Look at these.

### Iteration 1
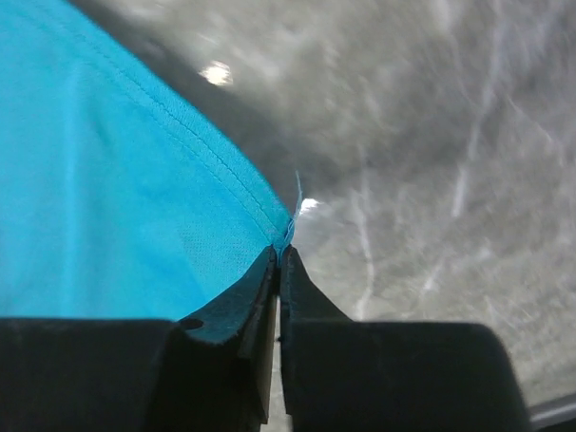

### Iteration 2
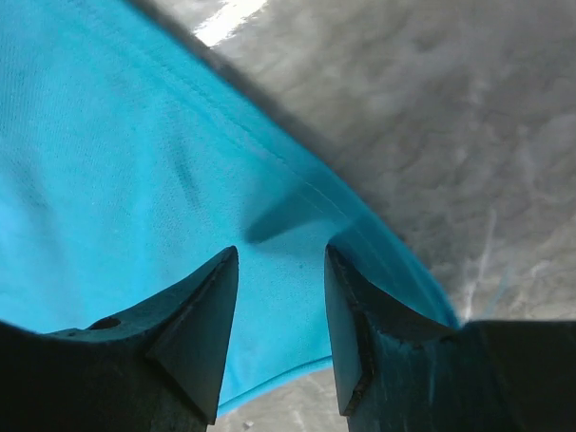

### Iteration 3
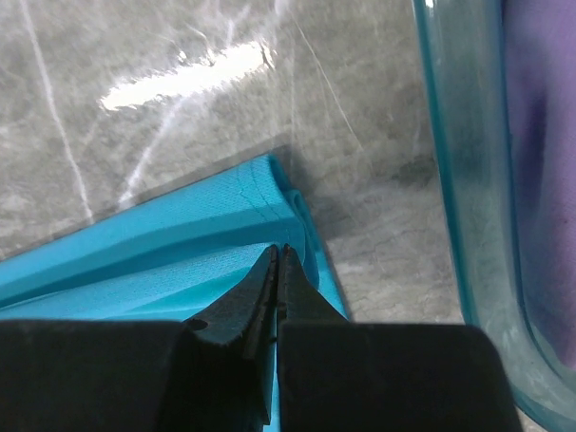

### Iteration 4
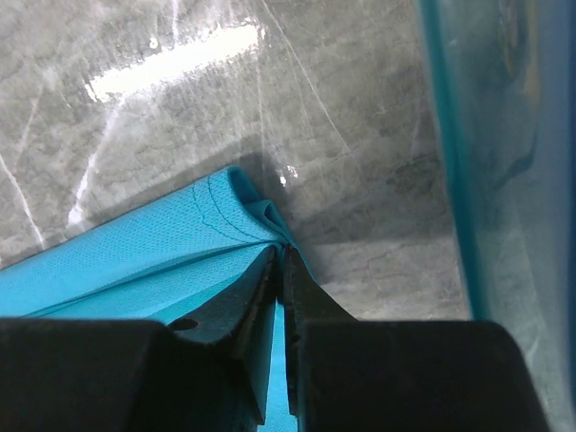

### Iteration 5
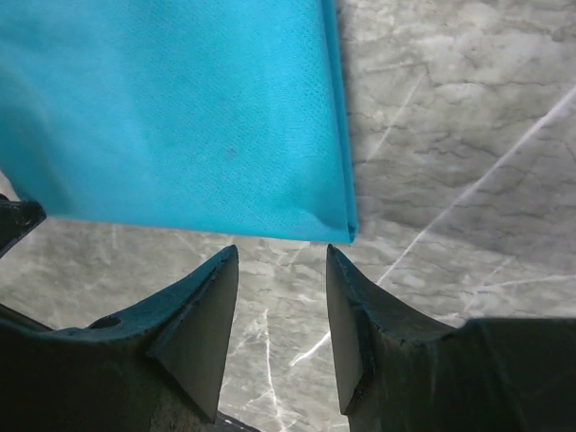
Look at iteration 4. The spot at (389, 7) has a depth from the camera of one hundred nine millimetres.
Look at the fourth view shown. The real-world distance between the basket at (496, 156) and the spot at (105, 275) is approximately one hundred seventy-three millimetres.
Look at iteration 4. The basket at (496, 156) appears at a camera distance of one hundred twenty-seven millimetres.
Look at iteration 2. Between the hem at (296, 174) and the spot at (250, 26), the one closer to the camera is the spot at (250, 26).
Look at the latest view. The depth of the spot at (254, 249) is two hundred ten millimetres.
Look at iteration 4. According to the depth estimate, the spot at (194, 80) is one hundred thirty-two millimetres from the camera.
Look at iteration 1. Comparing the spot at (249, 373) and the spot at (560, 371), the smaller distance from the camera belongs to the spot at (249, 373).
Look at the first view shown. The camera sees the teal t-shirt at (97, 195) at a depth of one hundred ninety-five millimetres.
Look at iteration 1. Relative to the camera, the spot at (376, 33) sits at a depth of one hundred forty-eight millimetres.
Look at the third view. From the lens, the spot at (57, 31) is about one hundred sixty-nine millimetres away.
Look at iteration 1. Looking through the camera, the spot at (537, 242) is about one hundred seventy-seven millimetres away.
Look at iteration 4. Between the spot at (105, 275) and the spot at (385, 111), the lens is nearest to the spot at (385, 111).
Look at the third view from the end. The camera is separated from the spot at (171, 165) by one hundred eighty-nine millimetres.
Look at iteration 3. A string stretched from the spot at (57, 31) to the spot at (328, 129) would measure one hundred thirty-two millimetres.
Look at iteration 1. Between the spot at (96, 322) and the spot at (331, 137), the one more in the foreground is the spot at (96, 322).
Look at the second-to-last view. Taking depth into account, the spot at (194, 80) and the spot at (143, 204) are sixty-two millimetres apart.
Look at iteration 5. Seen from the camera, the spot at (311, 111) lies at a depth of one hundred fifty millimetres.
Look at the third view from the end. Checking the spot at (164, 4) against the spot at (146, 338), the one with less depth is the spot at (146, 338).
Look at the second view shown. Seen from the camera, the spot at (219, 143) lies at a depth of one hundred thirty-two millimetres.
